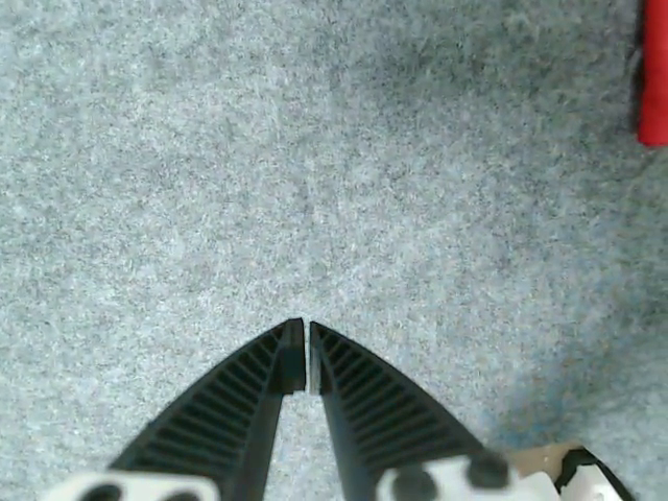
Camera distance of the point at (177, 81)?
Somewhere near 20.5 cm.
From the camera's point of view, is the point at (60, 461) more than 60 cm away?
No.
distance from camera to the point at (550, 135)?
About 20.3 cm from the camera.
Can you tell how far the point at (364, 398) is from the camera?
Somewhere near 10.0 cm.
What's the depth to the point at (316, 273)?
It's 22.8 cm away.
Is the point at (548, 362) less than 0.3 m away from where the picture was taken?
Yes.
